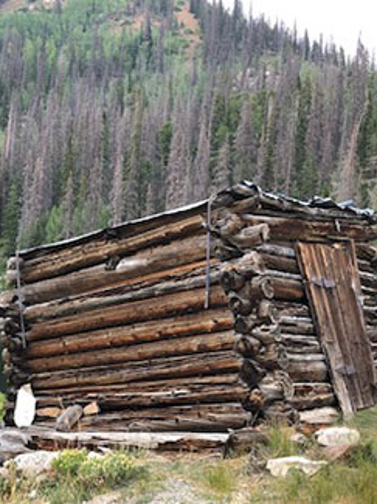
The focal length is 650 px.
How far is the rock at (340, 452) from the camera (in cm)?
672.3
